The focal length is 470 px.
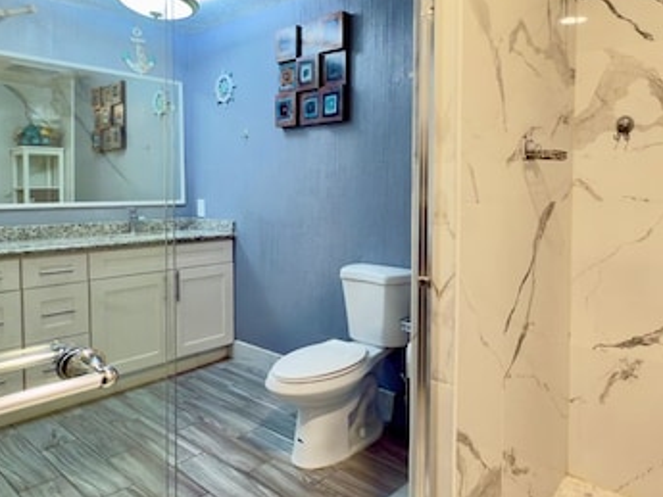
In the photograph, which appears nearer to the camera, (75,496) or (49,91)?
(75,496)

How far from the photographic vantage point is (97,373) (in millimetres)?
1099

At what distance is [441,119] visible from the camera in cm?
119

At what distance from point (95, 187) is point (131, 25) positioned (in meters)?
0.88

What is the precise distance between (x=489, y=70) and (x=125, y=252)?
1.99m

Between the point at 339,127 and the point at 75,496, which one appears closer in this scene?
the point at 75,496

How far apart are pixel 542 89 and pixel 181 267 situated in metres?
2.28

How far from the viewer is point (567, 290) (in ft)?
5.65

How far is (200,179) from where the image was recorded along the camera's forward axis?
3.45 meters

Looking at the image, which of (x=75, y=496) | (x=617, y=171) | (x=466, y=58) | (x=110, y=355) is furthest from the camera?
(x=110, y=355)

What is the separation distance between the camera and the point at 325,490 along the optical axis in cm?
195

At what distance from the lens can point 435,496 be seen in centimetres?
132

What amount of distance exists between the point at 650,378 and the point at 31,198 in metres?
2.79

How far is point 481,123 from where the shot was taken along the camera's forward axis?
1230mm

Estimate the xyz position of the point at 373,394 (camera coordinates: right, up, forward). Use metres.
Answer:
(0.23, -0.66, 2.25)

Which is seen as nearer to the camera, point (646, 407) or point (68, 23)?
point (646, 407)

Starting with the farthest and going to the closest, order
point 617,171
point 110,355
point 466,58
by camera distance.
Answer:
point 110,355 → point 617,171 → point 466,58

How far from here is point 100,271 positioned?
250cm

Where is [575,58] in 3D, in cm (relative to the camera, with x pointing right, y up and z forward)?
(96, 75, 162)

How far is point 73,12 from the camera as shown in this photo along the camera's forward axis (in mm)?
2322

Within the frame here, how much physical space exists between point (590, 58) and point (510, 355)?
45.9 inches

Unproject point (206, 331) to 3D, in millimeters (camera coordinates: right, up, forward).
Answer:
(-712, -488, 3175)

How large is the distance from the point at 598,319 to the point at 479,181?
2.94ft
